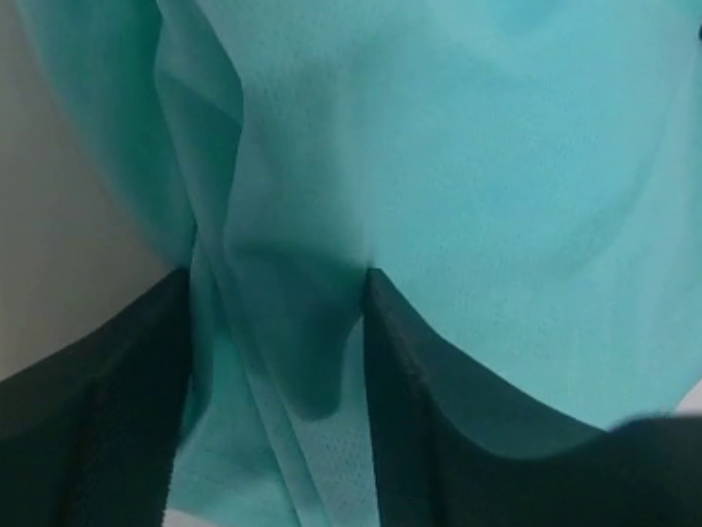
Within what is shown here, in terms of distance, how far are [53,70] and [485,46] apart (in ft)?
0.271

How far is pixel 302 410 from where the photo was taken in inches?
5.86

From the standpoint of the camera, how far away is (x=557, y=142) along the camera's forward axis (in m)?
0.173

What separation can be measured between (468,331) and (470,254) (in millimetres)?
20

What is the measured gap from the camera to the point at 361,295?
0.472ft

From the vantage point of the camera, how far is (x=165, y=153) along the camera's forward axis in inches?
5.17

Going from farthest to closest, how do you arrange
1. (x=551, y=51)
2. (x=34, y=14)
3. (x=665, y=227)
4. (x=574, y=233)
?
(x=665, y=227) > (x=574, y=233) > (x=551, y=51) > (x=34, y=14)

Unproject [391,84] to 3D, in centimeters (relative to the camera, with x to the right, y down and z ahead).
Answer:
(0.7, -3.3, 13.4)

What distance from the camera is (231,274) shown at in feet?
0.437

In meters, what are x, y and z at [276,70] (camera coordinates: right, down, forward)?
(-0.012, -0.031, 0.116)

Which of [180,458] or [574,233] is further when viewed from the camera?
[574,233]

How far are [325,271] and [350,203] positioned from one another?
1.4cm

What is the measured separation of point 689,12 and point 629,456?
0.601 ft

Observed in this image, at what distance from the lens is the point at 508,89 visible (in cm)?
15.8

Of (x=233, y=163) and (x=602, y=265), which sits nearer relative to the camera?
(x=233, y=163)

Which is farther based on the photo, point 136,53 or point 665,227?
point 665,227

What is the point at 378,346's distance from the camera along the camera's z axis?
0.116m

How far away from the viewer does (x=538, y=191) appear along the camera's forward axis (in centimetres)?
17.4

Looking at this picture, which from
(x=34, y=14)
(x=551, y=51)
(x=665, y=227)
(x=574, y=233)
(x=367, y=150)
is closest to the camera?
(x=34, y=14)

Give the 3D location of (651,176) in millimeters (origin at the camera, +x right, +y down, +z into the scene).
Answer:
(80, -23, 200)

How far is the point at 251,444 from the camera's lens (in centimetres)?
15.6

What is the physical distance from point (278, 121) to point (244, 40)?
0.015 m
